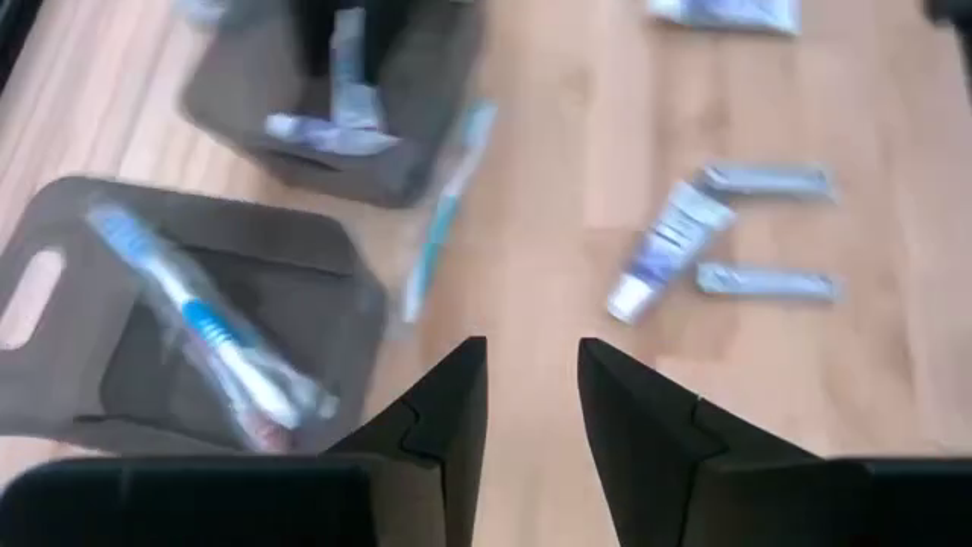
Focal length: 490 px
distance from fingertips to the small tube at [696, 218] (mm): 231
